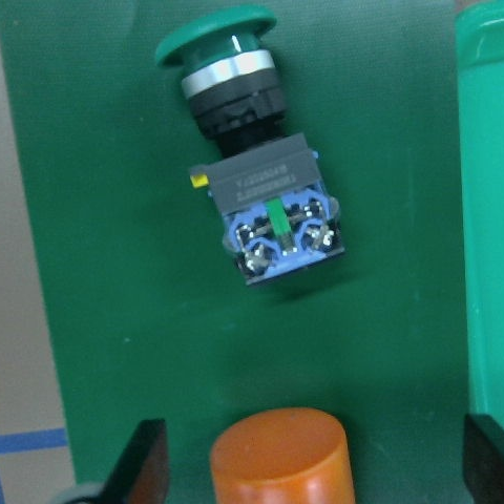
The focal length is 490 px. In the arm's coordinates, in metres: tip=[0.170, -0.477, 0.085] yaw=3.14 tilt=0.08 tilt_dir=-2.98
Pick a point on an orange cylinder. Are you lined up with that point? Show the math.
Orange cylinder: pixel (279, 445)
Spot straight below the gripper: (312, 427)
Gap right in the picture: about -0.011 m
Gap up in the picture: about -0.004 m
Picture right, in the arm's axes = (cos(yaw), sin(yaw)) = (cos(3.14), sin(3.14)) = (-1.000, 0.002)
Picture up, in the arm's axes = (-sin(yaw), cos(yaw)) = (-0.002, -1.000)
Move = gap right * picture right + gap up * picture up = -0.011 * (-1.000, 0.002) + (-0.004) * (-0.002, -1.000) = (0.011, 0.004) m
New position = tip + move = (0.170, -0.477) + (0.011, 0.004) = (0.181, -0.473) m
Distance to move = sqrt(0.011^2 + 0.004^2) = 0.012 m
Lined up (within 0.02 m)? 0.012 < 0.02, so yes
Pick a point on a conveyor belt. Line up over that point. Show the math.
Conveyor belt: pixel (118, 314)
Spot straight below the gripper: (312, 427)
Gap right in the picture: about -0.065 m
Gap up in the picture: about 0.037 m
Picture right, in the arm's axes = (cos(yaw), sin(yaw)) = (cos(3.14), sin(3.14)) = (-1.000, 0.002)
Picture up, in the arm's axes = (-sin(yaw), cos(yaw)) = (-0.002, -1.000)
Move = gap right * picture right + gap up * picture up = -0.065 * (-1.000, 0.002) + 0.037 * (-0.002, -1.000) = (0.065, -0.037) m
New position = tip + move = (0.170, -0.477) + (0.065, -0.037) = (0.235, -0.514) m
Distance to move = sqrt(0.065^2 + (-0.037)^2) = 0.075 m
Lined up before the move (within 0.02 m)? 0.075 >= 0.02, so no
